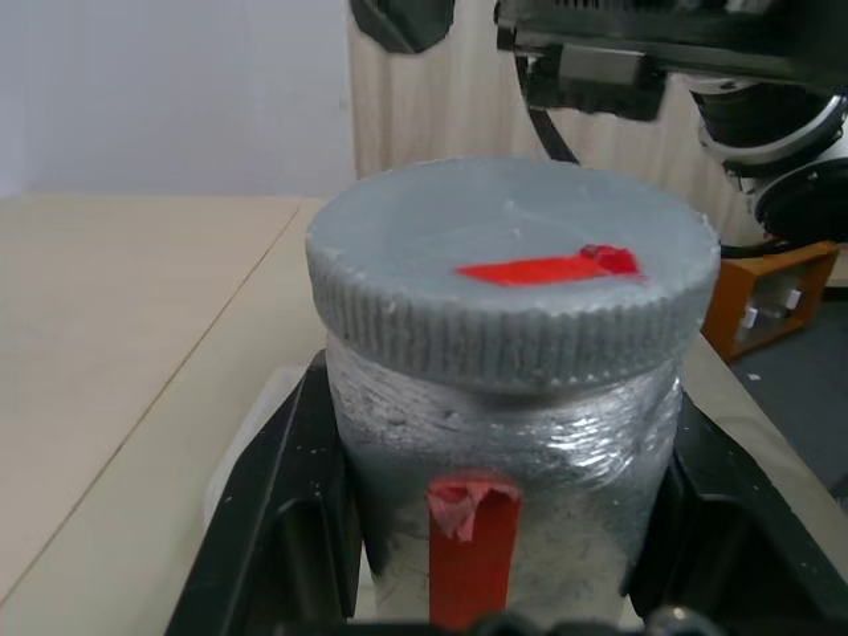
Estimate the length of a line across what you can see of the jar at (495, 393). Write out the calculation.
Actual size: about 4.1 cm
Endpoints: (333, 393), (680, 393)
Size in pixels = 680 - 333 = 347 px
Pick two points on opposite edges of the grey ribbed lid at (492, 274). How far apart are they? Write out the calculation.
Actual size: about 4.3 cm
Endpoints: (310, 274), (714, 274)
Size in pixels = 714 - 310 = 404 px
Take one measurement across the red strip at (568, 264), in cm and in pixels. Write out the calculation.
Actual size: about 1.9 cm
Endpoints: (462, 273), (634, 259)
Size in pixels = sqrt((634 - 462)^2 + (273 - 259)^2) = 173 px
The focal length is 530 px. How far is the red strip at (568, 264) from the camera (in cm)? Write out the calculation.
Depth = focal length * actual size / size in pixels = 530 * 1.9 / 173 = 5.8 cm
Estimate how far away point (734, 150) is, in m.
0.254
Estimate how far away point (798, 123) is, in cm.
23.5
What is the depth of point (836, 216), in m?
0.256
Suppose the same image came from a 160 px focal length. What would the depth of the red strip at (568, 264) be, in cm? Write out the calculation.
Depth = focal length * actual size / size in pixels = 160 * 1.9 / 173 = 1.8 cm
